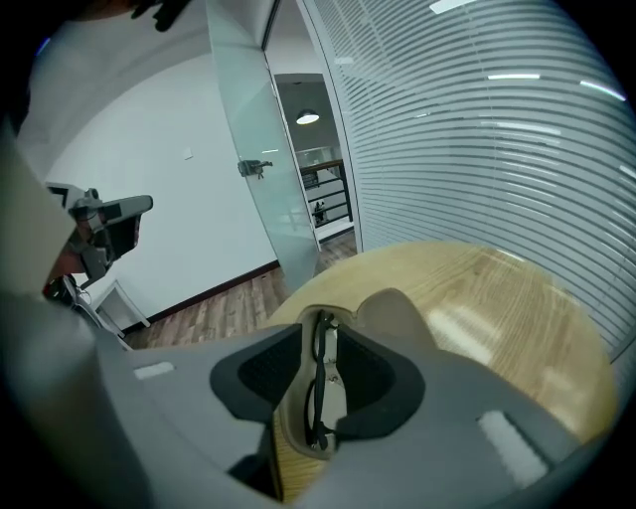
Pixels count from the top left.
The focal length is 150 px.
<question>The spot at pixel (261, 253) farther than the spot at pixel (268, 184) by?
A) 56.8 centimeters
B) 79.6 centimeters</question>
<answer>B</answer>
<question>The spot at pixel (259, 170) further away than the spot at pixel (188, 192)?
A) No
B) Yes</question>
<answer>A</answer>
<question>Which object, the spot at pixel (205, 305) or the spot at pixel (394, 130), has more distance to the camera?
A) the spot at pixel (394, 130)
B) the spot at pixel (205, 305)</question>
<answer>B</answer>
<question>Is the spot at pixel (354, 127) less than 87 centimeters away from where the picture was taken?
A) No
B) Yes</question>
<answer>B</answer>
